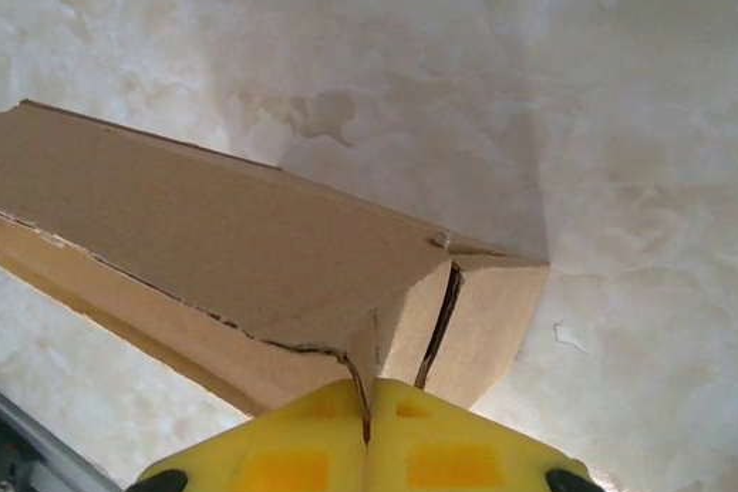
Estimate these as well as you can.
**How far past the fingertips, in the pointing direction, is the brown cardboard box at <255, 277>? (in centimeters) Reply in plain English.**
Along where the gripper points, the separation between its tips and the brown cardboard box at <255, 277> is 1.0 cm.

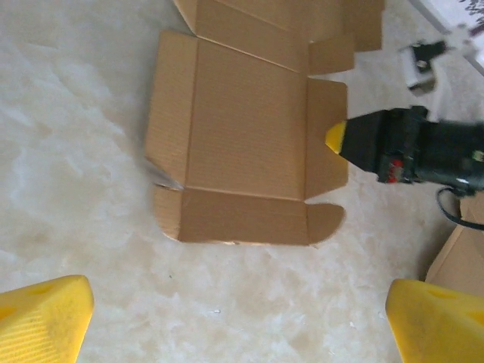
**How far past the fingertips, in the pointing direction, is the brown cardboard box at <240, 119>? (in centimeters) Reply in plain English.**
Along where the gripper points, the separation between its tips and the brown cardboard box at <240, 119> is 24.0 cm.

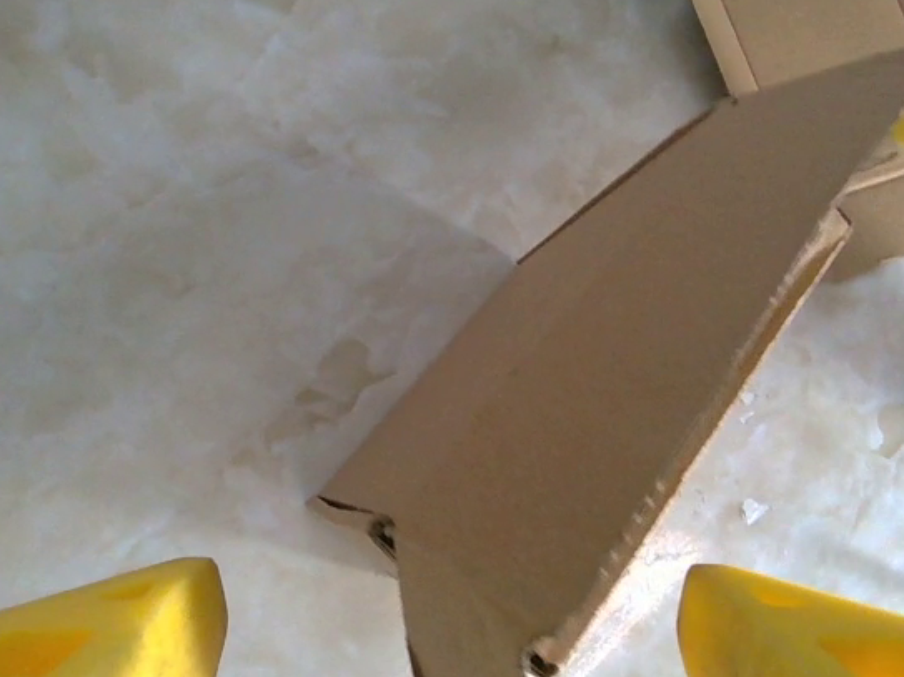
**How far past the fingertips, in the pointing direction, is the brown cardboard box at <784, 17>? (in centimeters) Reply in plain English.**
Along where the gripper points, the separation between its tips and the brown cardboard box at <784, 17> is 37.9 cm.

